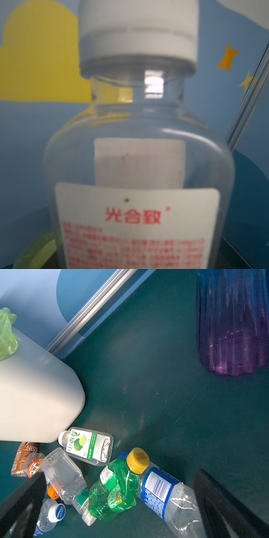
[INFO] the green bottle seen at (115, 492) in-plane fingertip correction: 2 mm to the right, 150 mm down
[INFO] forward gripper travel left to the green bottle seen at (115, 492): 85 mm
